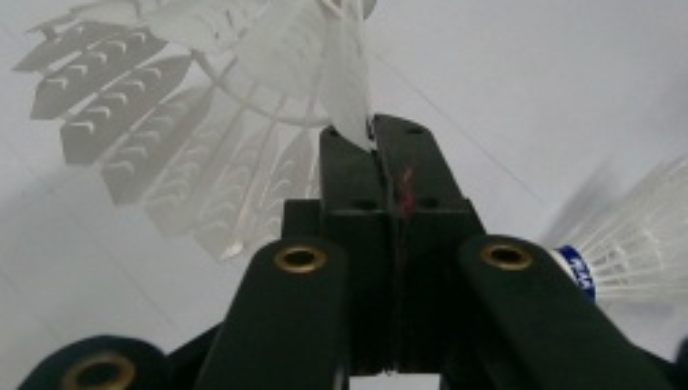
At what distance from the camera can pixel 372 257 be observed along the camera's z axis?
86 mm

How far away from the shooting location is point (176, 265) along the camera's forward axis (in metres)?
0.21

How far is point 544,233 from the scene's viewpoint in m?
0.26

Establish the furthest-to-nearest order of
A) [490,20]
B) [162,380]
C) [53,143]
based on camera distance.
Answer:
[490,20] → [53,143] → [162,380]

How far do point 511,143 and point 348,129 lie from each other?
0.615ft

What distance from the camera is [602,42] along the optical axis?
0.32m

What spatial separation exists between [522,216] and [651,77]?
0.13m

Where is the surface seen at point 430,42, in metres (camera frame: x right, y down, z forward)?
(0.042, -0.076, 0.295)

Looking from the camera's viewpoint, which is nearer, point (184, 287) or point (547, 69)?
point (184, 287)

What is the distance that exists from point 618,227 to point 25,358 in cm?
21.5

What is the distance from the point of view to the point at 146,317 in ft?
0.67

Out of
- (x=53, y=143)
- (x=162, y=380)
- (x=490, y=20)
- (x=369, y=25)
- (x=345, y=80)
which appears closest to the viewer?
(x=162, y=380)

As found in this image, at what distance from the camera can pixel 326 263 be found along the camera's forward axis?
7.8 cm

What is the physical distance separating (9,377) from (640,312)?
0.24m

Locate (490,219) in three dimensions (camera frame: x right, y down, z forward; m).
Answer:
(0.062, 0.011, 0.255)

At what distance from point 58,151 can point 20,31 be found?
6.1 cm

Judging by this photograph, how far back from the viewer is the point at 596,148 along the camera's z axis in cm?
28.9

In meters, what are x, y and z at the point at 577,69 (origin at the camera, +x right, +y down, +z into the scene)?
(0.122, -0.066, 0.311)

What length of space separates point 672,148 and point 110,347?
30.7cm

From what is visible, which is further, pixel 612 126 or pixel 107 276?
pixel 612 126

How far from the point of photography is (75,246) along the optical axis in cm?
20.9

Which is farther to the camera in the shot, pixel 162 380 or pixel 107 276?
pixel 107 276

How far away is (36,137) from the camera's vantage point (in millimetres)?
224
